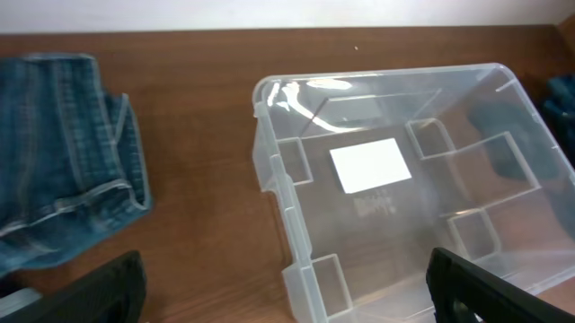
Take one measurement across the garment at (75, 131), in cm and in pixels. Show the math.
Actual size ~ 22.4 cm
Endpoints: (75, 55), (75, 255)
Apparent size = 255 - 55 = 200 px
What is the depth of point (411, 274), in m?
0.404
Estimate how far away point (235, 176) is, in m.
0.395
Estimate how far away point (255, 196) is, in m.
0.392
